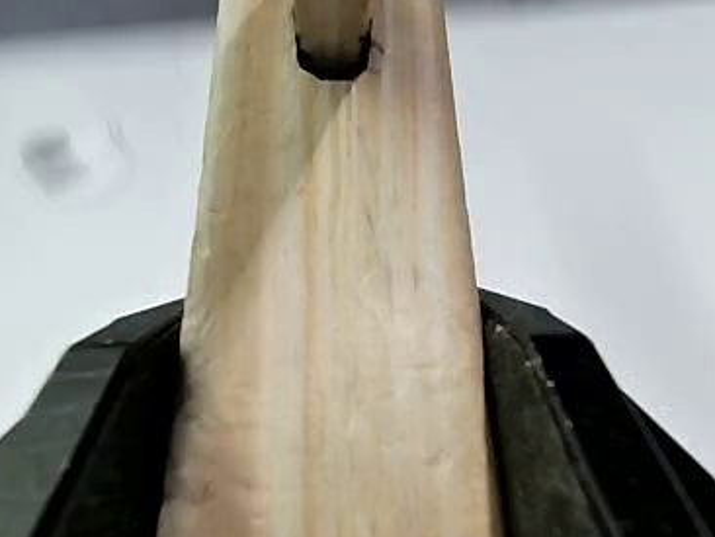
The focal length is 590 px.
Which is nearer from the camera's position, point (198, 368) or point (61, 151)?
point (198, 368)

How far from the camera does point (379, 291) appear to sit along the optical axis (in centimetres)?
8.2

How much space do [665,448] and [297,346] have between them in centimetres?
4.2

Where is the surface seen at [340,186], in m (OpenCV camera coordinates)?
(-0.003, -0.012, 0.088)

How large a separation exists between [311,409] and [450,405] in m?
0.02

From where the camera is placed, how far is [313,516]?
70 millimetres

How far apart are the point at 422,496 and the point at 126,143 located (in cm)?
32.5

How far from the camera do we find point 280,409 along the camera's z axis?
74 mm

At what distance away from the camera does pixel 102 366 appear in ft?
0.23

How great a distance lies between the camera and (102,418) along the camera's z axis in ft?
0.20

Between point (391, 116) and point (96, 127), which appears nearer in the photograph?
point (391, 116)

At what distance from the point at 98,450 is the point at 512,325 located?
51 millimetres

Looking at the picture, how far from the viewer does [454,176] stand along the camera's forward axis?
9.2 cm

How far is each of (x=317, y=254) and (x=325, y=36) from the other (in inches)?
1.31

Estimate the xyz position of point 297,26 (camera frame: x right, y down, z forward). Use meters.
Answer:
(-0.009, -0.037, 0.091)

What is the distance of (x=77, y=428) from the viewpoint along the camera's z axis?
5.9cm

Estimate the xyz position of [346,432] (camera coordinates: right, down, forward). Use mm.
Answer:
(-1, 20, 73)

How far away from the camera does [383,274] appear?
0.08 metres

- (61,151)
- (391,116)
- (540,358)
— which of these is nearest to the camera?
(540,358)

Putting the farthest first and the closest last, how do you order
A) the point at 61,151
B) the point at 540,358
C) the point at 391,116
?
the point at 61,151, the point at 391,116, the point at 540,358

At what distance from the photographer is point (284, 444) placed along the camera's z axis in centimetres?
7.3

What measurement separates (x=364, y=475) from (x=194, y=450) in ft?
0.07
